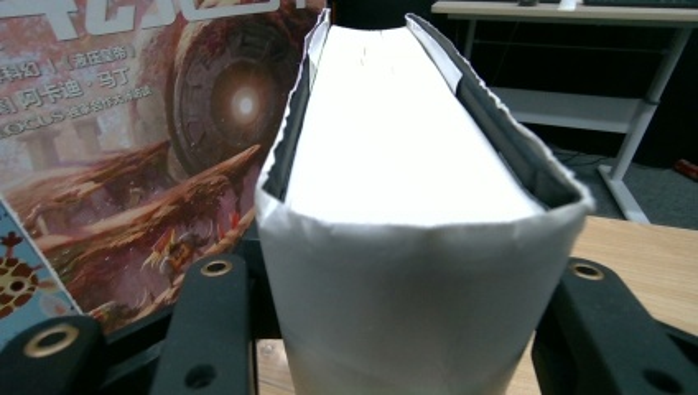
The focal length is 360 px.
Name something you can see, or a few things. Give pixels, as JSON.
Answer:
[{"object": "thick white-wrapped book", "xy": [395, 165]}]

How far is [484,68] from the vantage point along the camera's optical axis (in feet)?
5.391

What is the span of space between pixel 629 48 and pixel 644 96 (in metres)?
0.202

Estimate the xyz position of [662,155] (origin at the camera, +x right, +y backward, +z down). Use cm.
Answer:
(153.1, -172.8, -20.3)

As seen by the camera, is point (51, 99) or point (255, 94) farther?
point (255, 94)

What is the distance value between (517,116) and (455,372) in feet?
5.983

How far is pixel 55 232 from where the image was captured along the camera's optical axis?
5.64 inches

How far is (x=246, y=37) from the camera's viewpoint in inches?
7.74

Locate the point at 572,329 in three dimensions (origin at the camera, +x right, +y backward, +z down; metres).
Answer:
(0.039, -0.062, 0.023)

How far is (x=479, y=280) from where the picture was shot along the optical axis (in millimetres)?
52

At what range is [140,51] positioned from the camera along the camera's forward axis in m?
0.158

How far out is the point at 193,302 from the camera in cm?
6.6

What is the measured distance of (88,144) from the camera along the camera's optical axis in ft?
0.486

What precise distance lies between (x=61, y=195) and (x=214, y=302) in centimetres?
12.1

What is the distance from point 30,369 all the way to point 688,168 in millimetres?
2323

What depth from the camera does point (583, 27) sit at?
1.440 m

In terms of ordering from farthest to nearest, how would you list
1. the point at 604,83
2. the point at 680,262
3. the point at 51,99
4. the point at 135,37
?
the point at 604,83 → the point at 680,262 → the point at 135,37 → the point at 51,99

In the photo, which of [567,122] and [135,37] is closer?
[135,37]
